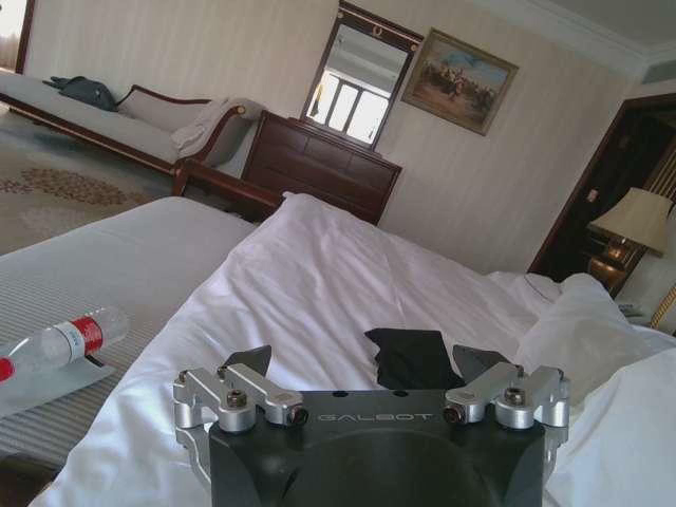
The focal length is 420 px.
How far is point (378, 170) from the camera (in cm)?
323.0
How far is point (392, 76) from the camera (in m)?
3.44
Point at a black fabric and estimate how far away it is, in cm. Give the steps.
Position in the image: (80, 89)
Edges: (51, 78), (114, 100)
Size in pixels = √((114 − 51)² + (100 − 78)²) = 67 px
Real size ≈ 53.0 cm
Distance from the camera = focal length × real size ÷ size in pixels = 420 × 53.0 ÷ 67 = 332.2 cm
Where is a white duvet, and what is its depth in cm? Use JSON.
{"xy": [318, 279], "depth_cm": 93.8}
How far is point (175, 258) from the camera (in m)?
1.16
